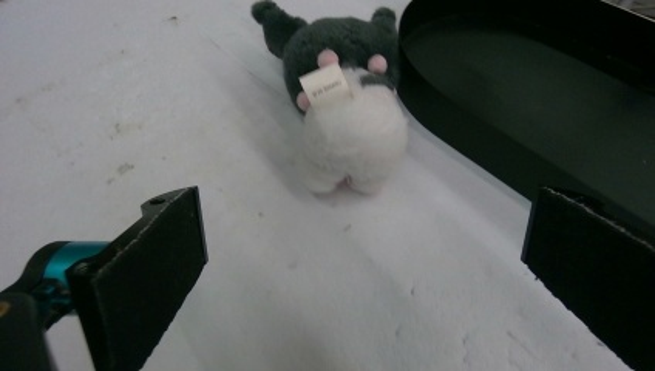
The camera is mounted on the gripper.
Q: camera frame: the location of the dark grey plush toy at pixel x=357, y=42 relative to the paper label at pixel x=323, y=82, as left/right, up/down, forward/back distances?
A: right by 0.017 meters / up by 0.029 meters / forward by 0.028 meters
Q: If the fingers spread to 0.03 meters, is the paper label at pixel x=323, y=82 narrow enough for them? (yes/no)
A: yes
